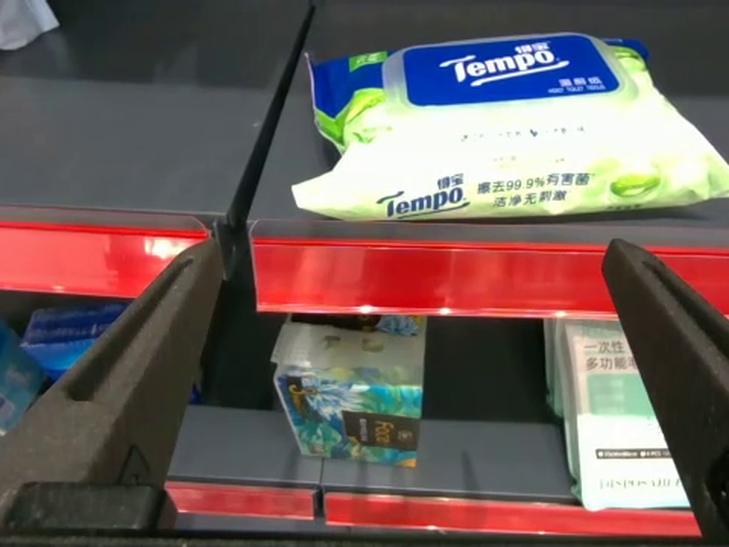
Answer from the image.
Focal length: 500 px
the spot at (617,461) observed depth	522 millimeters
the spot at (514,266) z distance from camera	235 millimeters
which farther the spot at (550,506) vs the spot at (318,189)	the spot at (550,506)
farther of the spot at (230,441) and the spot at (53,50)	the spot at (230,441)
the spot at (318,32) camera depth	393 millimeters
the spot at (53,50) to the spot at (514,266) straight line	375 millimeters
